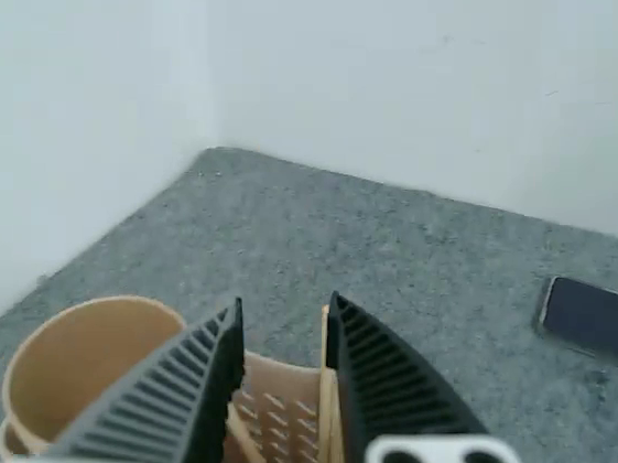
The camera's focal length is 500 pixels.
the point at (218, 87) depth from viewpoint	26.1 in.
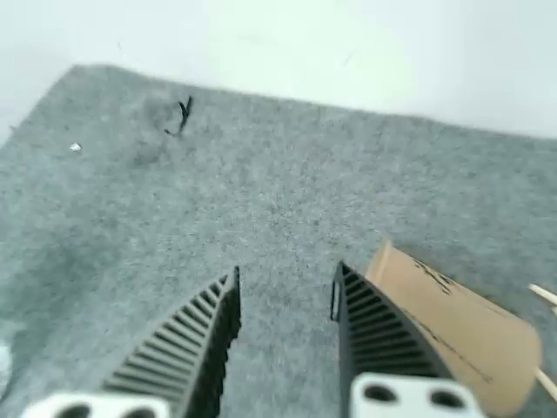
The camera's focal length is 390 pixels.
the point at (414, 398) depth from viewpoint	2.8 in.
